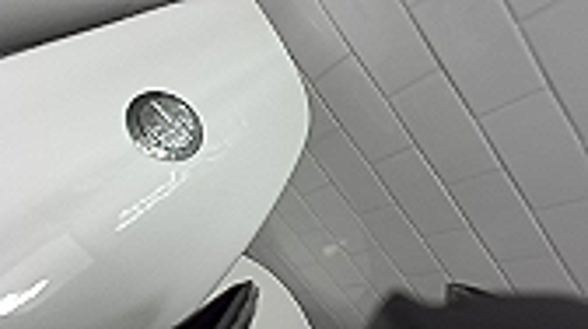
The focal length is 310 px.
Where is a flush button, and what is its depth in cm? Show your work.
Pixel: (162, 124)
Endpoints: (127, 126), (201, 126)
Apparent size = 201 - 127 = 74 px
Real size ~ 5.4 cm
Depth = focal length * real size / apparent size = 310 * 5.4 / 74 = 22.6 cm
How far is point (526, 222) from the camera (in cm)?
41.3
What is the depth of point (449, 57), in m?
0.355
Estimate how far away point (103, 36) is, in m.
0.233
